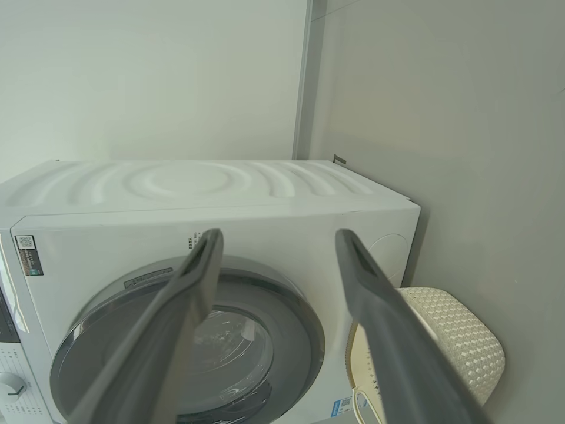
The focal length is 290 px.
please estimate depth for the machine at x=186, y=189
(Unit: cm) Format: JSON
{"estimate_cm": 52.2}
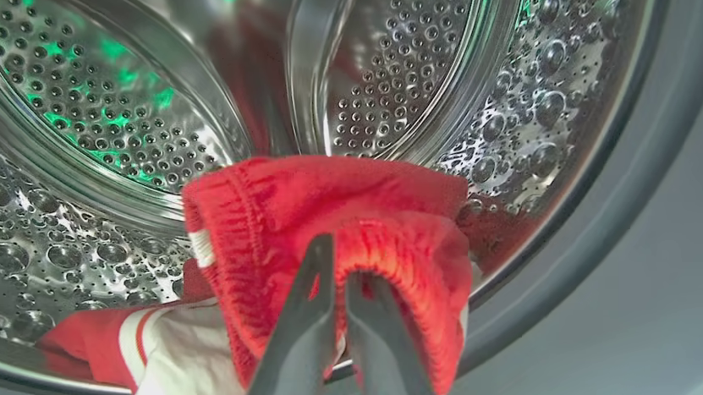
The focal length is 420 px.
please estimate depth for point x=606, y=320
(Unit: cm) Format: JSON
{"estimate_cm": 11.8}
